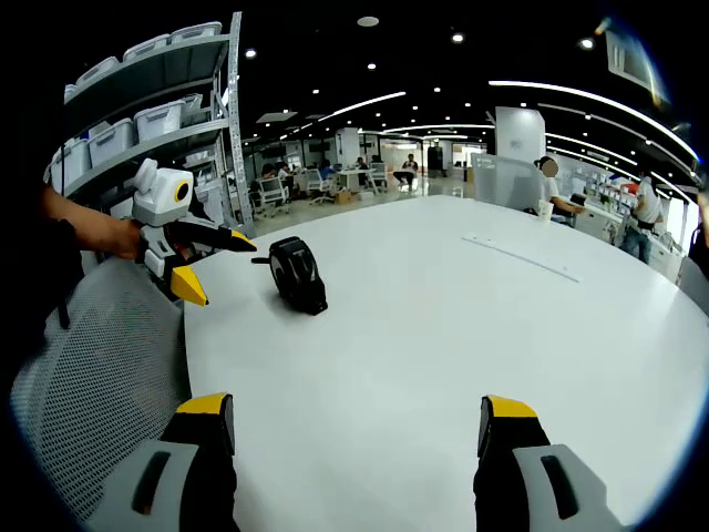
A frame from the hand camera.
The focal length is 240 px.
Prompt: In this picture, how far from the camera is the spot at pixel <492, 366>?
[A] 92 mm [B] 193 mm [C] 44 mm
Response: [B] 193 mm

Prompt: The spot at pixel <431, 126> farther than the spot at pixel <310, 265> by?
[A] 4340 mm [B] 15692 mm [C] 8252 mm [D] 2282 mm
Response: [A] 4340 mm

Prompt: Please report the distance between the lens and the spot at pixel <297, 131>.
[A] 3046 mm [B] 1945 mm [C] 4772 mm
Response: [C] 4772 mm

